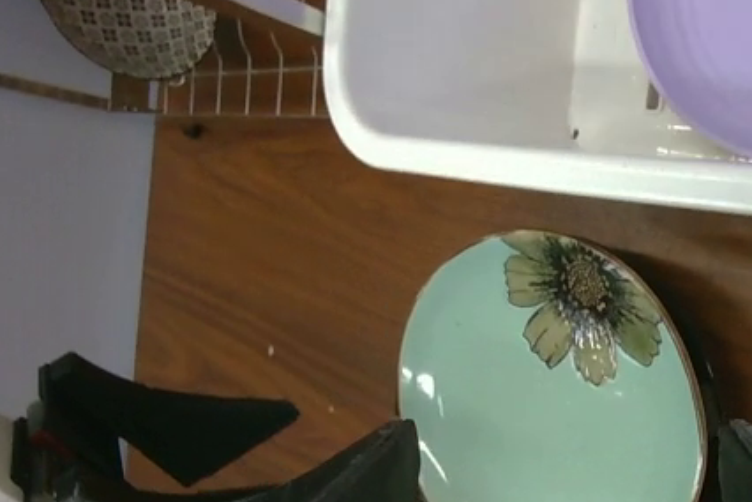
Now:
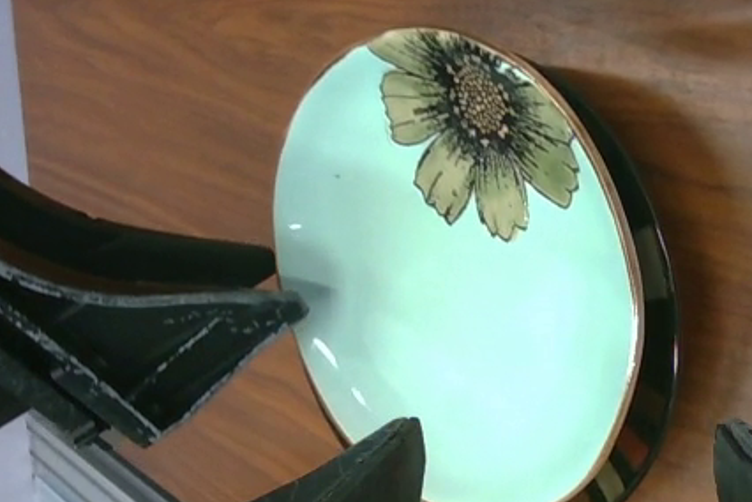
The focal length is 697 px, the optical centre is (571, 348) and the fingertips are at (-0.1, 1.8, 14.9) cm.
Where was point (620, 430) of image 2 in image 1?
out of view
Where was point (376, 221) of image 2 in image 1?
[487, 361]
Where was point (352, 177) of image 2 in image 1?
[471, 326]
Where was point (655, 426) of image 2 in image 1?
out of view
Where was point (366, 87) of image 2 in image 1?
[493, 264]
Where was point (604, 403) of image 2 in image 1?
out of view
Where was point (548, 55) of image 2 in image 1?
[627, 243]
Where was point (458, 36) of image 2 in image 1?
[576, 241]
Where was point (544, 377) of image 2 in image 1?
[621, 492]
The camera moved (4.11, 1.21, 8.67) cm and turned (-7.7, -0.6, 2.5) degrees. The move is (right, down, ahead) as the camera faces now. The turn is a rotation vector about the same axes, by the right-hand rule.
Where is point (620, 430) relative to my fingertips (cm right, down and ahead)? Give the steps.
Match in image 1: out of view, so can't triangulate
Depth by eye ≈ 26.9 cm
Right of the camera = (x − centre x) × depth ÷ focal length = (620 − 571) × 26.9 ÷ 697 = 1.9 cm
Down from the camera = (y − centre y) × depth ÷ focal length = (430 − 348) × 26.9 ÷ 697 = 3.2 cm
From the fingertips = (right, down, depth) − fingertips = (1.9, 3.2, 26.9) − (-0.1, 1.8, 14.9) = (2.0, 1.4, 12.0) cm
Would the fingertips close on that exact spot? no
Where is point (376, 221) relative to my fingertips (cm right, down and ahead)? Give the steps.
Match in image 1: (487, 361)
Lens distortion: small
Corrected for the turn = (487, 361) rotated by (7.7, 0.6, -2.5) degrees = (493, 271)
Disparity in x = 493 − 376 = 117 px
Pixels from centre = 493 − 571 = -78 px
Depth = (focal length × move right − pixels from centre × move ahead) ÷ disparity = (697 × 4.11 − (-78) × 8.67) ÷ 117 = (2864.67 − (-676.26)) ÷ 117 = 3540.93 ÷ 117 = 30.3 cm
Right of the camera = (x − centre x) × depth ÷ focal length = (376 − 571) × 30.3 ÷ 697 = -8.5 cm
Down from the camera = (y − centre y) × depth ÷ focal length = (221 − 348) × 30.3 ÷ 697 = -5.5 cm
From the fingertips = (right, down, depth) − fingertips = (-8.5, -5.5, 30.3) − (-0.1, 1.8, 14.9) = (-8.4, -7.3, 15.4) cm
Would the fingertips close on that exact spot? no
